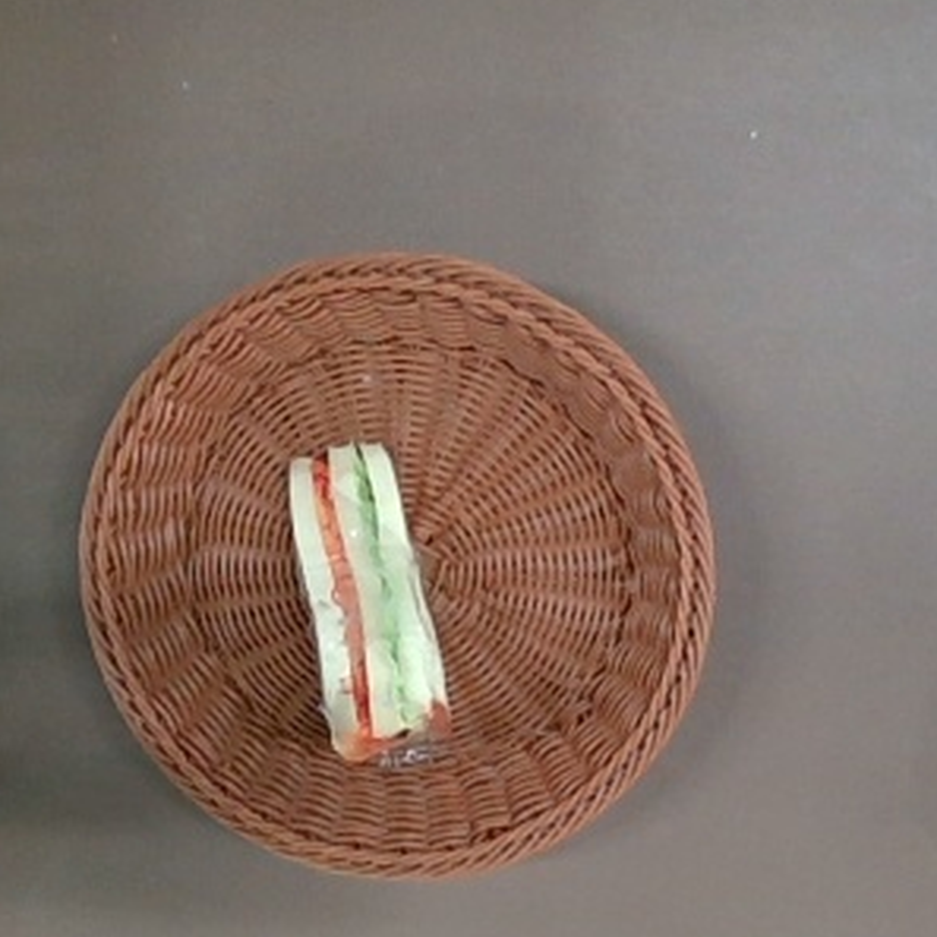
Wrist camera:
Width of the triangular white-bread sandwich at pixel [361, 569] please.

Around 4.8 cm

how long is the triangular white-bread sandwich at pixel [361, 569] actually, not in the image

Around 14.2 cm

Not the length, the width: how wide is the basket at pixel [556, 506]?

Around 29.1 cm

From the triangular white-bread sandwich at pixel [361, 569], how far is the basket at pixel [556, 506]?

Around 10.8 cm

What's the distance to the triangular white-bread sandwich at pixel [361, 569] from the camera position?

Around 54.3 cm

